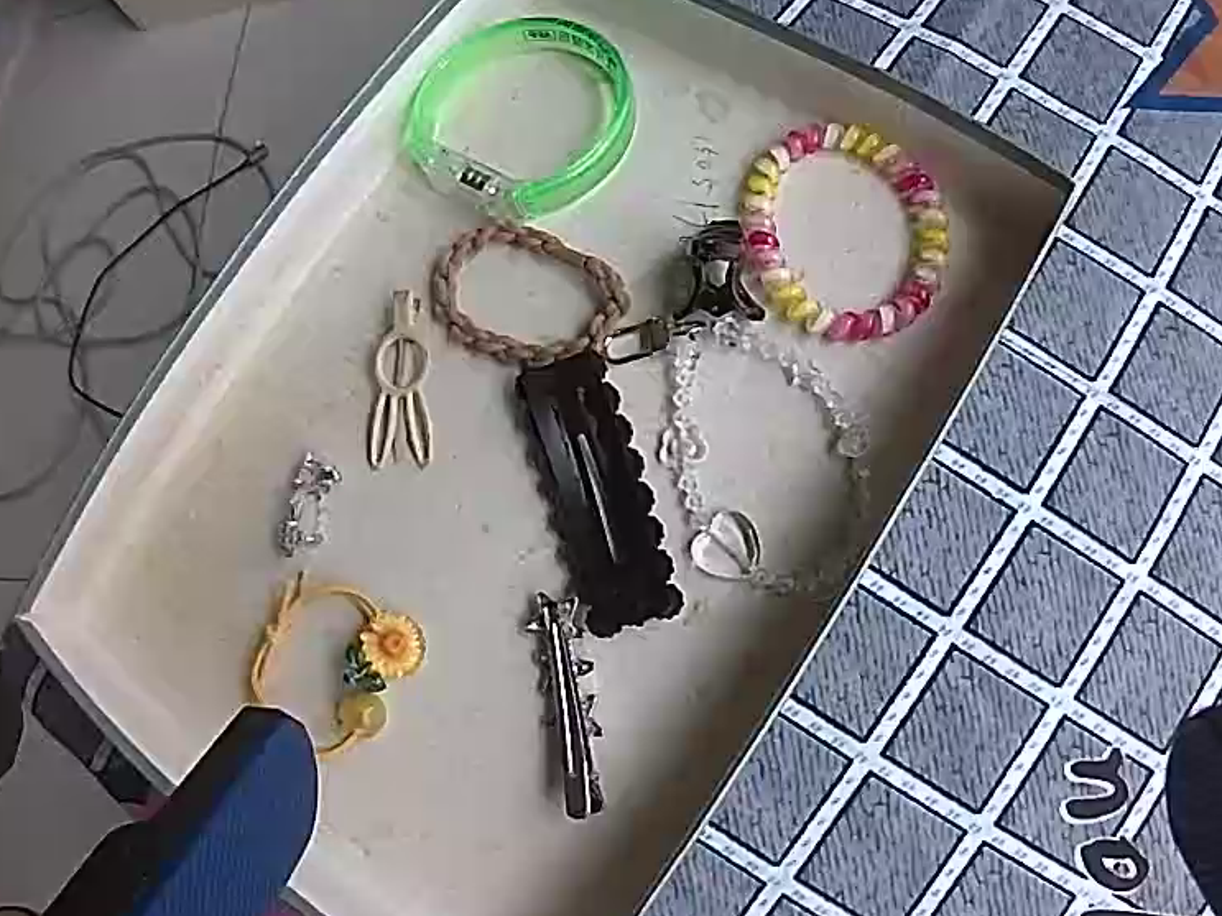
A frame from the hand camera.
To reach the blue checked cloth at (1189, 484), the shallow white tray at (449, 870) would have to move horizontally in the image, toward the right.
To place the blue checked cloth at (1189, 484) at the black hair clip at (578, 431), the robot would have to move it horizontally to the left in the image.
Sliding the shallow white tray at (449, 870) over to the black hair clip at (578, 431) would move it in the image in this vertical direction: up.
